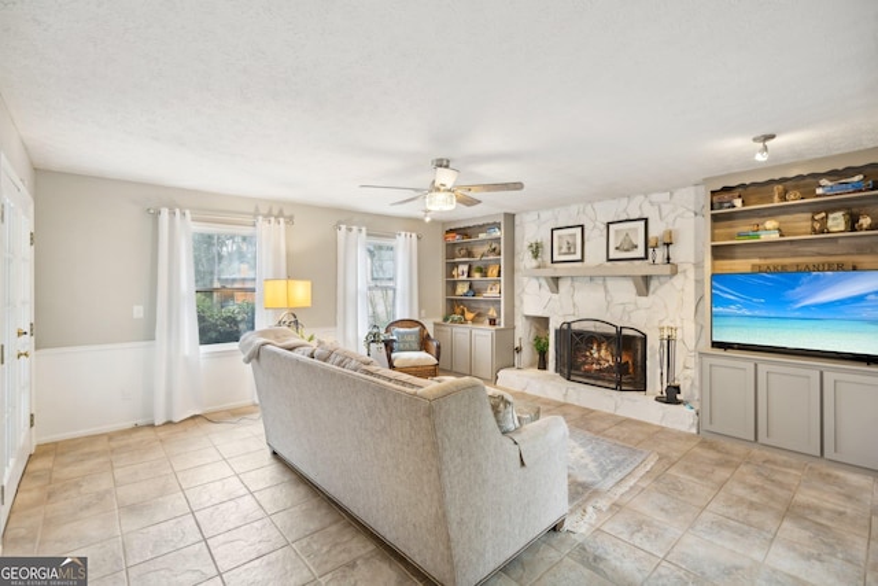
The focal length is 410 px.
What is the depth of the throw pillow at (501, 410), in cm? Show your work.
Edges: (494, 388), (510, 432)
Actual span ≈ 24.1 cm
Span in the image = √((510 - 494)² + (432 - 388)²) = 47 px
Distance = focal length × actual span / span in the image = 410 × 24.1 / 47 = 210.2 cm
